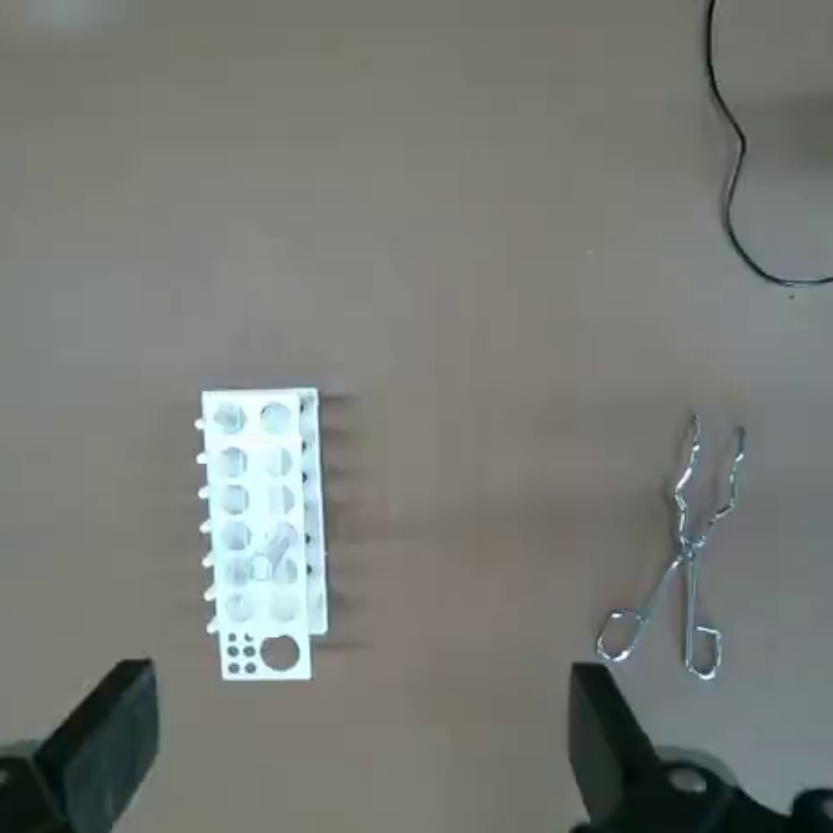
Q1. Is the test tube rack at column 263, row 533 positioned less than 70 centimeters from the arm's fingertips? Reply YES or NO.
A1. YES

